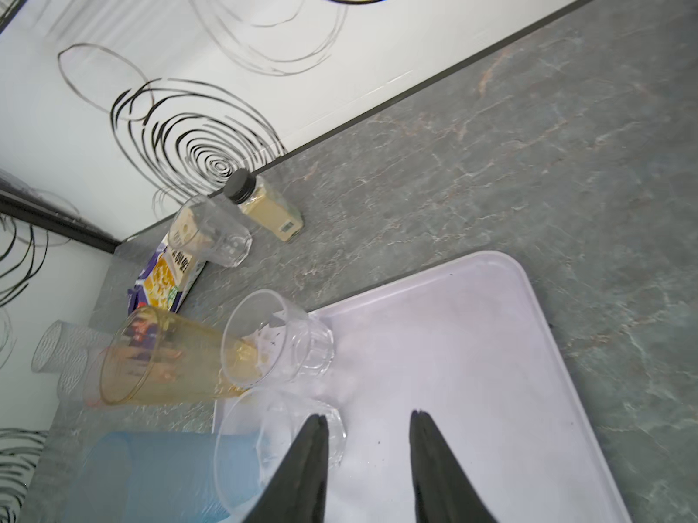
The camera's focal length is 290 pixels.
* **the surface at (193,178) to the surface at (144,46) straight line:** 24 centimeters.
* **range to the surface at (557,54):** 32 centimeters.
* **the surface at (584,90) distance from viewpoint:** 29 centimeters.
* **depth to the surface at (144,46):** 43 centimeters.
